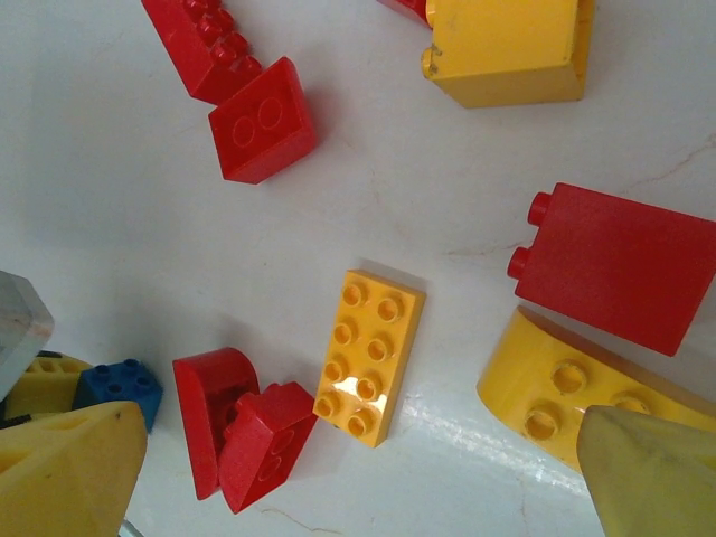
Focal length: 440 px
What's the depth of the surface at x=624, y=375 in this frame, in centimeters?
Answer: Approximately 11.6 centimeters.
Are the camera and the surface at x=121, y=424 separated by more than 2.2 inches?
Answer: Yes.
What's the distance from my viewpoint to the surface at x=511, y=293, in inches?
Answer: Approximately 5.9 inches.
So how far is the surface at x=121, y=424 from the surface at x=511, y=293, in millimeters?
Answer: Approximately 120 millimeters.
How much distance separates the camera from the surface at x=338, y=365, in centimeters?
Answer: Approximately 17.2 centimeters.
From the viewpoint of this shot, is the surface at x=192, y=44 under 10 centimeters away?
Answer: No.
